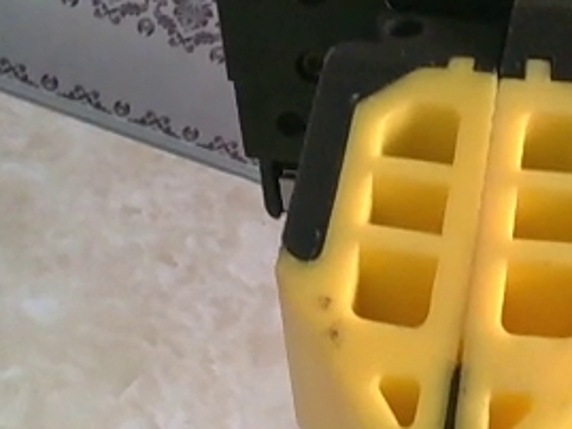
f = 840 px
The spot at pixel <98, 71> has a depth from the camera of 714 mm.
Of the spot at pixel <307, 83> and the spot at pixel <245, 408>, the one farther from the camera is the spot at pixel <245, 408>.
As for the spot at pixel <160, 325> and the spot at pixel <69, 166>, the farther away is the spot at pixel <69, 166>.
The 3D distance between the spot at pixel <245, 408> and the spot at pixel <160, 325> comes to 72 mm.
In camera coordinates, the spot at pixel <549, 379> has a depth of 95 mm.
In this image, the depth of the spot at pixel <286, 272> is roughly 108 mm.
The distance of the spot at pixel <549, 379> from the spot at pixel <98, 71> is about 659 mm.
